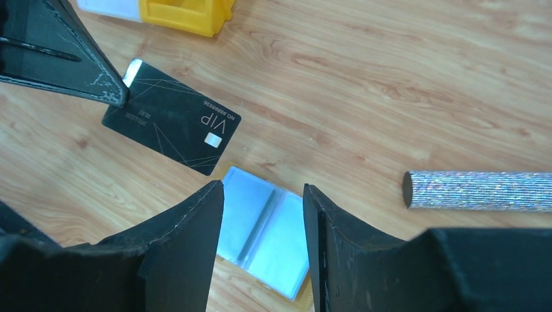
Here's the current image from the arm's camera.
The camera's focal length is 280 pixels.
1. Which way would you flick the thin credit card @ (169, 117), left or right from the camera's view, to shrink its gap to the glittery silver cylinder @ (435, 190)?
right
2. After turning this image a quarter turn clockwise, is the thin credit card @ (169, 117) above or below the glittery silver cylinder @ (435, 190)?
above
